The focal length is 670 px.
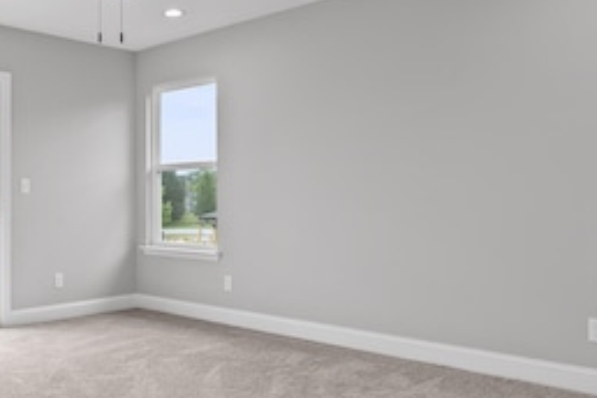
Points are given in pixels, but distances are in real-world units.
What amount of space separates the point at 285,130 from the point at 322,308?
1364mm

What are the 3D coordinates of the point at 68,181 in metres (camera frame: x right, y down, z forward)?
(-2.02, -0.15, 5.57)

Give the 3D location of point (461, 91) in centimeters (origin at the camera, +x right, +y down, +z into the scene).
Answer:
(95, -66, 439)

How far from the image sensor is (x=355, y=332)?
4807 mm

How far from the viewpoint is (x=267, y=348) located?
185 inches

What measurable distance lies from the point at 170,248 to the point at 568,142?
329 cm

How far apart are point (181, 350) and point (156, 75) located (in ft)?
8.90

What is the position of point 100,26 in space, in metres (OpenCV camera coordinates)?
(-1.63, -1.42, 5.28)

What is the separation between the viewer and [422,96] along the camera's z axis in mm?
4546

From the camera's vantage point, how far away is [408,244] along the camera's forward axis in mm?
4594

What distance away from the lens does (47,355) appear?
4227 millimetres

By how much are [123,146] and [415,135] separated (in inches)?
110

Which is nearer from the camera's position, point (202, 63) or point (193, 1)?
point (193, 1)

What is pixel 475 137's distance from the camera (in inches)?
171

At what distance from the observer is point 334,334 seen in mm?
4902

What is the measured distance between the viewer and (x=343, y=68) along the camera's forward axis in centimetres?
488

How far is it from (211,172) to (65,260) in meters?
1.49

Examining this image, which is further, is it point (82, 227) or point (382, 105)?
point (82, 227)

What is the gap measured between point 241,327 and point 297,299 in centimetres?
59

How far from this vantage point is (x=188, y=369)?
406 centimetres
